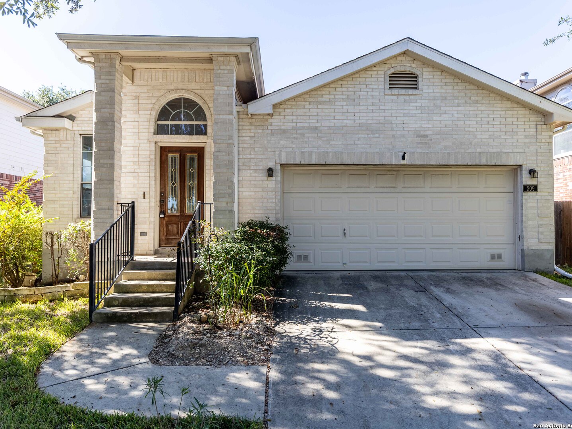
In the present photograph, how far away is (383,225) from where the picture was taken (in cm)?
780

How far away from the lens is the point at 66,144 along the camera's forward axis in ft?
25.4

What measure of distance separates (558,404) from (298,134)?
619 centimetres

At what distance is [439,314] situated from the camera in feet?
16.7

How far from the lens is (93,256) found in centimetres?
501

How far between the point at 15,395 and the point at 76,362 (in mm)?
684

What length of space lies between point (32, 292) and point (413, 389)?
6.65 meters

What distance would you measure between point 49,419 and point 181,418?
3.52 feet

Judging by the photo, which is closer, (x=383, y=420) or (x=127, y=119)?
(x=383, y=420)

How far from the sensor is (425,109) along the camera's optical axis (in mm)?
7533

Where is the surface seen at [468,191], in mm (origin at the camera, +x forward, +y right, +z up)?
(7788, 4325, 548)

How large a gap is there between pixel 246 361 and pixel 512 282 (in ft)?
19.5

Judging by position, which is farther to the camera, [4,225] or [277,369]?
[4,225]

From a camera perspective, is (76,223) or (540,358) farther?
(76,223)

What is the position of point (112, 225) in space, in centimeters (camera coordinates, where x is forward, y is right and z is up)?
(557, -283, -17)

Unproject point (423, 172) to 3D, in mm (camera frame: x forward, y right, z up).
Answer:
(7815, 3253, 998)

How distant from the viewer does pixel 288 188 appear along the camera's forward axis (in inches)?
306

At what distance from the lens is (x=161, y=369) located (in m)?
3.59

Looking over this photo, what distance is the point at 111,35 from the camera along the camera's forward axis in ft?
20.0

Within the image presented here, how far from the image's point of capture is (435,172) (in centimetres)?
780

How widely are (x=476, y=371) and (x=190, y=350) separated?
316 cm

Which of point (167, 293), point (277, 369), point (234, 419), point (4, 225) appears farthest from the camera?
point (4, 225)

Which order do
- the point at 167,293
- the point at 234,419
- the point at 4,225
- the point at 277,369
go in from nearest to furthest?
the point at 234,419
the point at 277,369
the point at 167,293
the point at 4,225
